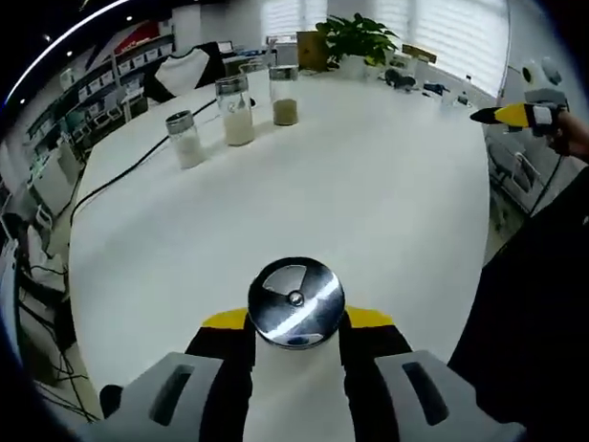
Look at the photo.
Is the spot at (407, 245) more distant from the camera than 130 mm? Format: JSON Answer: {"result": true}
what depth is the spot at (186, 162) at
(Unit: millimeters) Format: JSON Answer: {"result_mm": 285}
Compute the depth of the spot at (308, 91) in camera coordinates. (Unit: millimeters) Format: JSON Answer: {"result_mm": 559}
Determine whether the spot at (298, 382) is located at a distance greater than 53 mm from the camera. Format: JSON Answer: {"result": true}
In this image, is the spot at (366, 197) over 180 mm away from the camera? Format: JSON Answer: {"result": true}
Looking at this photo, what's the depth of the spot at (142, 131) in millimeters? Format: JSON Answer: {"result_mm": 460}
